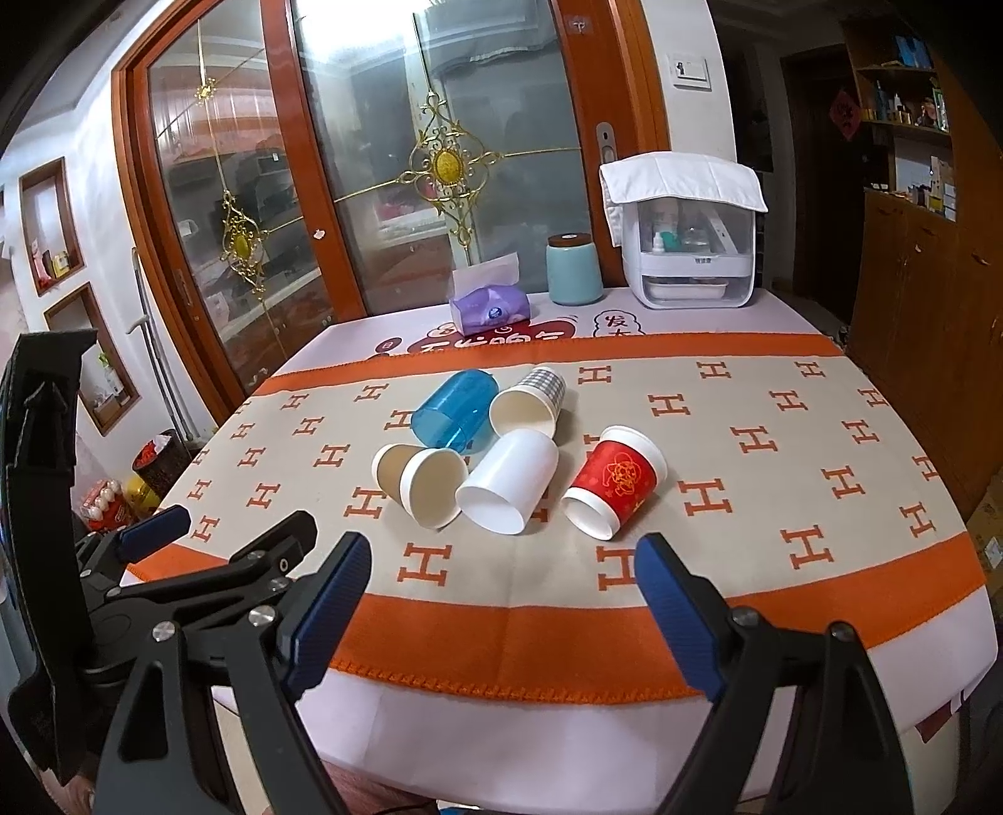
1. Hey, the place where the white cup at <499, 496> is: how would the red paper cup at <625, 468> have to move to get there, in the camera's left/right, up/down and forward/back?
9.9 cm left, then 2.2 cm down, then 1.0 cm forward
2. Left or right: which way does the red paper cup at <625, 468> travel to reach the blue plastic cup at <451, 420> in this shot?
Left
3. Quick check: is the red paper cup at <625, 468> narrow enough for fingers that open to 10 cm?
Yes
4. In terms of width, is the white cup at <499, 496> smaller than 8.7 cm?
Yes
